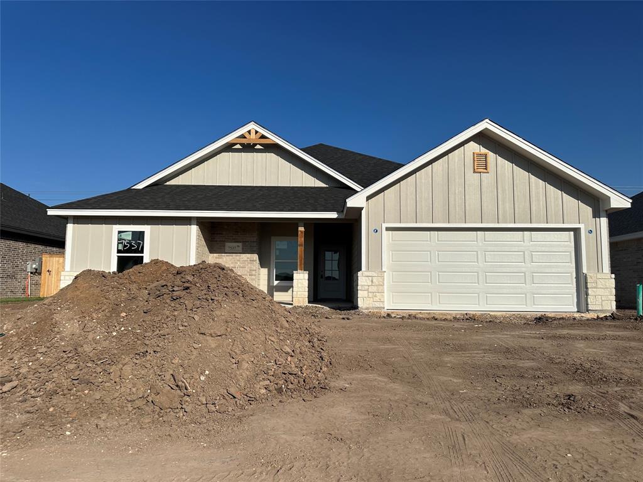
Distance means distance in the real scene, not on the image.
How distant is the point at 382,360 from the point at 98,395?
3.75m

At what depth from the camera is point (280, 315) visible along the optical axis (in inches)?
255

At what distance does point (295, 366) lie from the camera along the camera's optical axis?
5371 mm

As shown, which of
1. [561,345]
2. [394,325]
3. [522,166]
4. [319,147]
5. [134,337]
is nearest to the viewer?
[134,337]

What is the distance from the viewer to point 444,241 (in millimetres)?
11969

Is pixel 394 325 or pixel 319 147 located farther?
pixel 319 147

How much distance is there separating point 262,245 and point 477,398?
1114 cm

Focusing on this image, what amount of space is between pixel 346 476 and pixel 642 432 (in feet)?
9.12

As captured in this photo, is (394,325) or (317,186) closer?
(394,325)

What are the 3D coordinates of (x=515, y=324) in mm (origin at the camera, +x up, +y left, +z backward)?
(-1968, -4597, -10141)

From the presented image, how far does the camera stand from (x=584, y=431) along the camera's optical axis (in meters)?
3.85

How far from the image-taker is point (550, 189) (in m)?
11.9

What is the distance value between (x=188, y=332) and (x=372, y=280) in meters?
7.19

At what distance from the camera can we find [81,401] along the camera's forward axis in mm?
4336

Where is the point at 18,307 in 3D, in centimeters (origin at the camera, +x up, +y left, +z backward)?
(-193, 883, -1249)

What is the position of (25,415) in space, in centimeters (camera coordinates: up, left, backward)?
(-168, 285, -412)

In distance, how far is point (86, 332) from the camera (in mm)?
5352

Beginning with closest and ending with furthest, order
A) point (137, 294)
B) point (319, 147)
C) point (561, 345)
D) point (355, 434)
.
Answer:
point (355, 434), point (137, 294), point (561, 345), point (319, 147)

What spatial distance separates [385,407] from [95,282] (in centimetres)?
465

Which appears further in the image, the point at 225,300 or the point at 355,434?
the point at 225,300

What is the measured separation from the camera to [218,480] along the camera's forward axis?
3.03m

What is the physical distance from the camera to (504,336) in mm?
8305

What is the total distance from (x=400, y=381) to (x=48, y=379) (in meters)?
4.04
